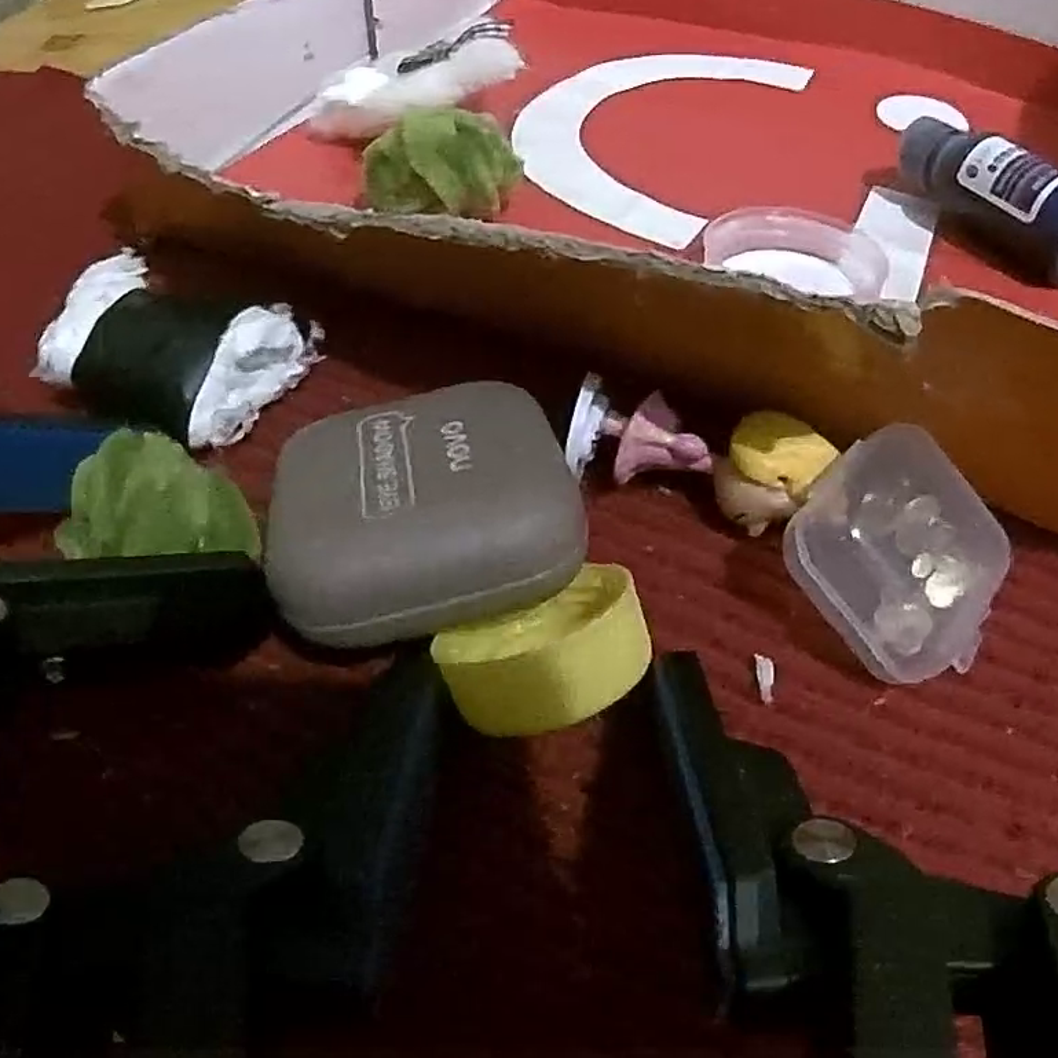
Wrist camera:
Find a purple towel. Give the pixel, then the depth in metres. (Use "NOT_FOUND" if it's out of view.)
NOT_FOUND
